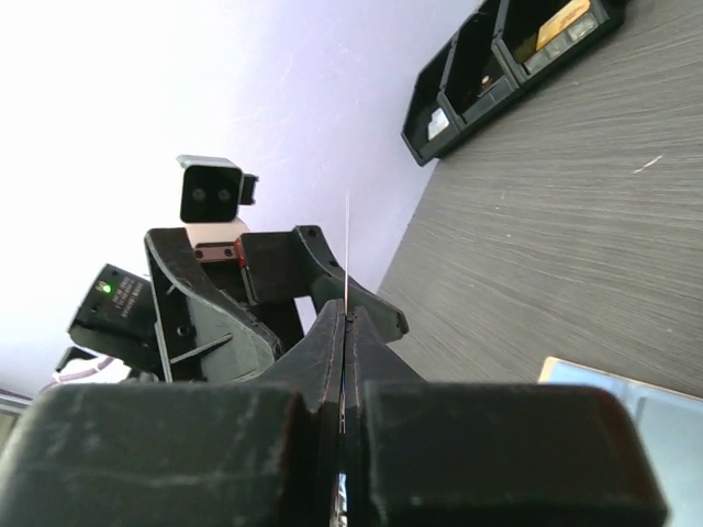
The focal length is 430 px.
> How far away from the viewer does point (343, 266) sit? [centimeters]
81.9 cm
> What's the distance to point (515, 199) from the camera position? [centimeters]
49.8 cm
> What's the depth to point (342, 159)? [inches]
30.6 in
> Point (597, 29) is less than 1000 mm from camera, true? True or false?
true
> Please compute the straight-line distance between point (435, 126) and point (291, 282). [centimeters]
52.2 cm
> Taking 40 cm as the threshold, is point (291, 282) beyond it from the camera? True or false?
false
